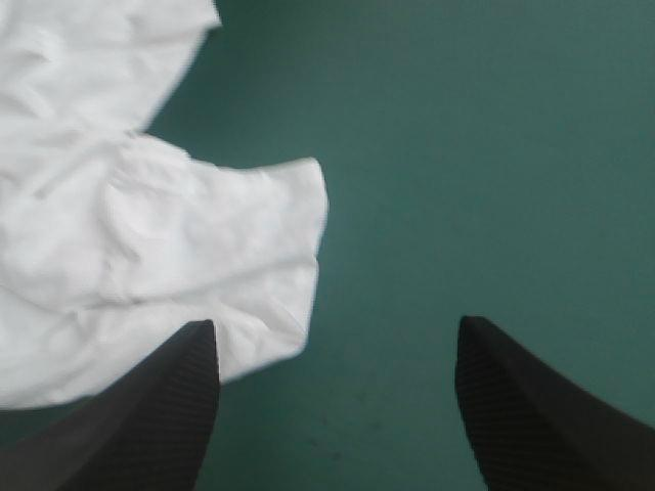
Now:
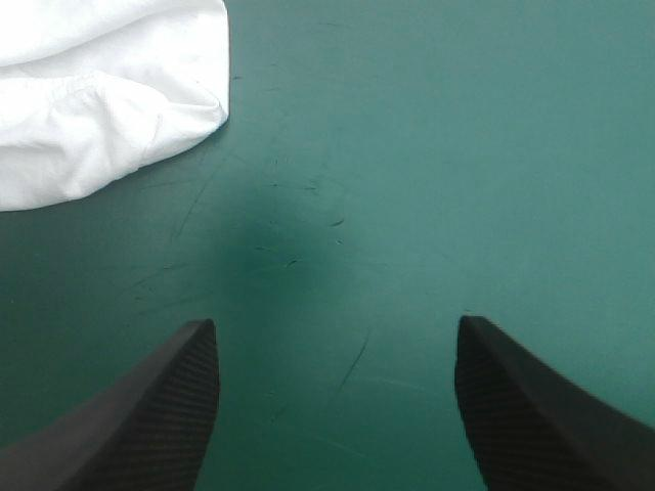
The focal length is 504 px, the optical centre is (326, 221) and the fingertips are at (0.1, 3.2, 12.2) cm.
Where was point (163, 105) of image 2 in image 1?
[264, 332]
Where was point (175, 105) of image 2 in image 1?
[273, 333]
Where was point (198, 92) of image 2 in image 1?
[290, 323]
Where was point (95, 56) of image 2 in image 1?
[222, 293]
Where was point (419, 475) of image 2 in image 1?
out of view
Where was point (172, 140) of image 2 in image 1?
[267, 359]
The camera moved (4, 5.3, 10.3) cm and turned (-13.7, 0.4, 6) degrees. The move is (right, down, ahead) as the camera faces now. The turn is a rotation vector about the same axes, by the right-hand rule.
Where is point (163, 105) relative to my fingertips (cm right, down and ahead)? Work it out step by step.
Same point in image 1: (264, 332)
Lens distortion: small
With the camera's turn undone = (264, 332) rotated by (13.7, -0.4, -6) degrees = (267, 216)
Disparity in y = 216 - 105 = 111 px
Pixels from centre = 216 - 221 = -5 px
Depth = (focal length * move down - pixels from centre * move ahead) / disparity = (504 * 5.3 - (-5) * 10.3) / 111 = (2671.2 - (-51.5)) / 111 = 2722.7 / 111 = 24.5 cm
Right of the camera = (x - centre x) * depth / focal length = (163 - 326) * 24.5 / 504 = -7.9 cm
Down from the camera = (y - centre y) * depth / focal length = (105 - 221) * 24.5 / 504 = -5.6 cm
Offset = (right, down, depth) - fingertips = (-7.9, -5.6, 24.5) - (0.1, 3.2, 12.2) = (-8.0, -8.8, 12.3) cm
Would closing now pinch that exact spot? no
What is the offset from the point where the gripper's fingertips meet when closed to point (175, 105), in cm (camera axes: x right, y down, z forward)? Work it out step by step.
Same point in image 1: (273, 333)
Lens distortion: small
With the camera's turn undone = (273, 333) rotated by (13.7, -0.4, -6) degrees = (276, 216)
Disparity in y = 216 - 105 = 111 px
Pixels from centre = 216 - 221 = -5 px
Depth = (focal length * move down - pixels from centre * move ahead) / disparity = (504 * 5.3 - (-5) * 10.3) / 111 = (2671.2 - (-51.5)) / 111 = 2722.7 / 111 = 24.5 cm
Right of the camera = (x - centre x) * depth / focal length = (175 - 326) * 24.5 / 504 = -7.3 cm
Down from the camera = (y - centre y) * depth / focal length = (105 - 221) * 24.5 / 504 = -5.6 cm
Offset = (right, down, depth) - fingertips = (-7.3, -5.6, 24.5) - (0.1, 3.2, 12.2) = (-7.4, -8.8, 12.3) cm
Would closing now pinch that exact spot? no
